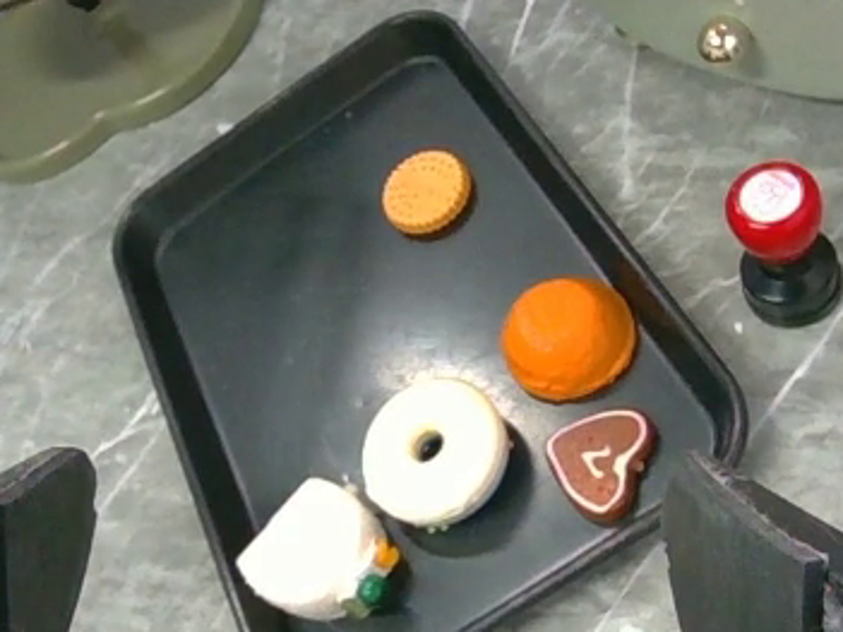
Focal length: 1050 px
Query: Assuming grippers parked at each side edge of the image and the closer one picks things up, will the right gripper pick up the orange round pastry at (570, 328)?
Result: yes
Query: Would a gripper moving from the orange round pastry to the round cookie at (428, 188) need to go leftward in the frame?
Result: yes
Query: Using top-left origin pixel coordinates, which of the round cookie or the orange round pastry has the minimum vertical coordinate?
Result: the round cookie
